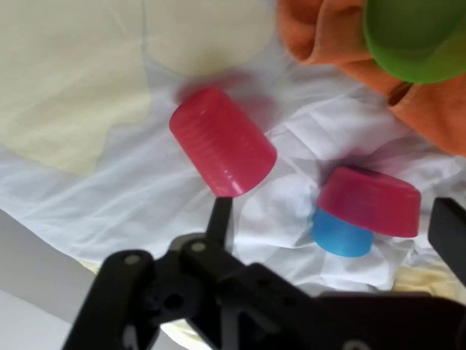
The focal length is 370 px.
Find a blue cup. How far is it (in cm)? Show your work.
Position in the image: (341, 235)
Edges: (312, 225), (369, 251)
Apparent size = √((369 - 312)² + (251 - 225)²) = 63 px
True size ≈ 7.0 cm
Distance = focal length · true size / apparent size = 370 · 7.0 / 63 = 41.1 cm
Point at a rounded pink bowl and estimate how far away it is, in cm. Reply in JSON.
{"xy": [373, 202], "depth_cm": 37.5}
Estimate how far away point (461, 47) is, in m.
0.317
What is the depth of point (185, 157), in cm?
37.1
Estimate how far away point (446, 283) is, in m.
0.591
